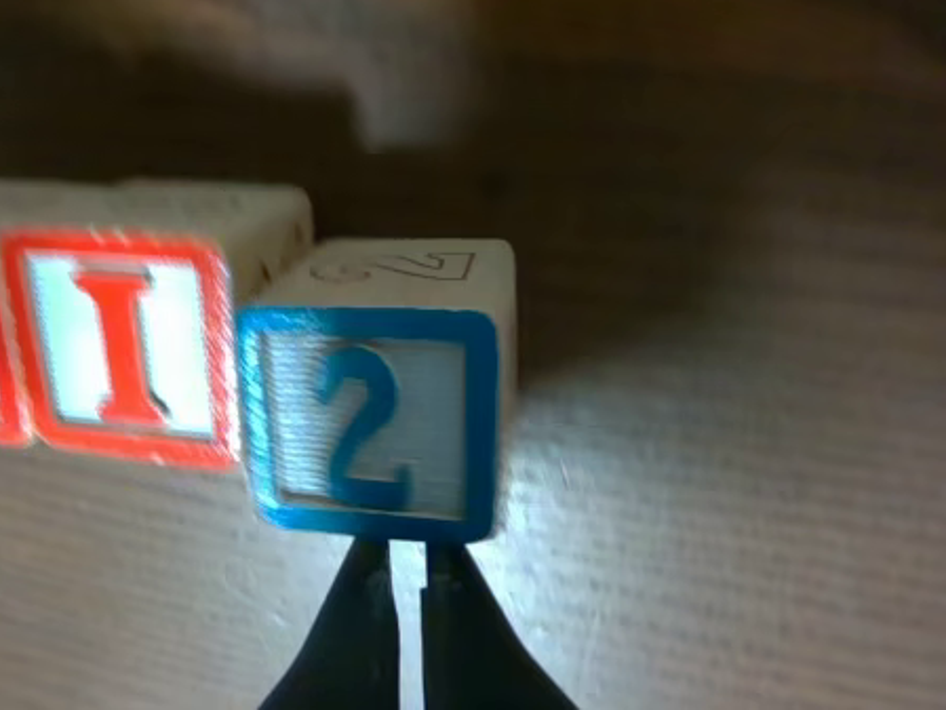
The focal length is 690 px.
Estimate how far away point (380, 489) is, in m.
0.078
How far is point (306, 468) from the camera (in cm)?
8.0
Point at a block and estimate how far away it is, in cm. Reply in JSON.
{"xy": [378, 333], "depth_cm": 7.2}
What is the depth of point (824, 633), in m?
0.109
